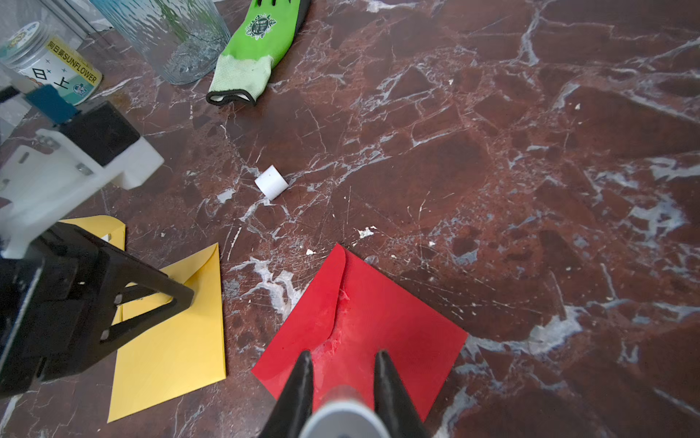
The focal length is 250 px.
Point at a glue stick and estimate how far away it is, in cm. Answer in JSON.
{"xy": [343, 417], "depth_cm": 6.9}
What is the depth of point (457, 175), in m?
0.205
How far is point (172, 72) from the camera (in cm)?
35.8
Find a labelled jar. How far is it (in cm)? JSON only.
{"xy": [57, 64], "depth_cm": 39.3}
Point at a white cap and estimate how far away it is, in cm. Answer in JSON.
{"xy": [272, 181], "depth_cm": 22.6}
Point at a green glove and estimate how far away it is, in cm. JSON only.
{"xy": [260, 37], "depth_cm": 33.8}
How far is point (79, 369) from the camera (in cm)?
14.3
